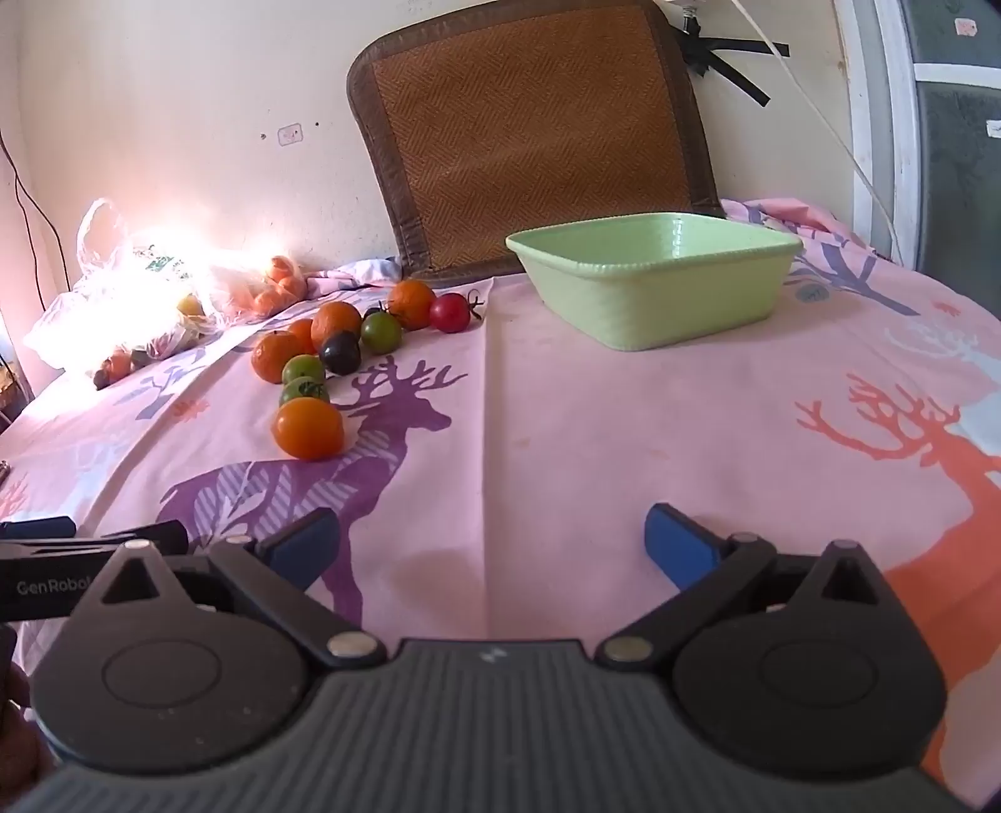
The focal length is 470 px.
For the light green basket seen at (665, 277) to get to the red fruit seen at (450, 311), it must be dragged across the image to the left.
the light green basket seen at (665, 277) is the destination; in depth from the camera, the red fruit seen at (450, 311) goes closer
